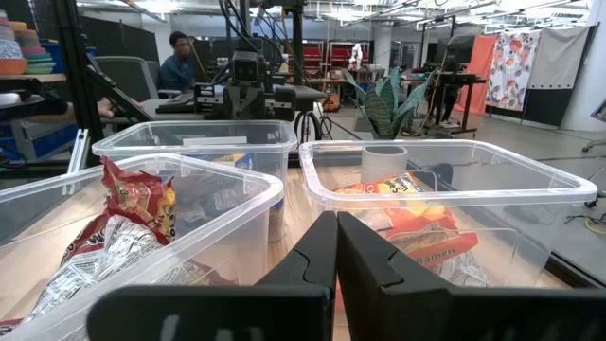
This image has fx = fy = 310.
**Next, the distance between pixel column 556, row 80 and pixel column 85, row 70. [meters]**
~6.603 m

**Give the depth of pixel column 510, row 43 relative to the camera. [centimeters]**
That's 551.5 cm.

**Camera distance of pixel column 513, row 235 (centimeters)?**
About 27.1 cm.

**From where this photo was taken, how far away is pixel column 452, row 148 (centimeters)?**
Its depth is about 41.3 cm.

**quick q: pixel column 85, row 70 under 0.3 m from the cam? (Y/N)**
N.

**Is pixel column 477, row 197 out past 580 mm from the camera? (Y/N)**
N.

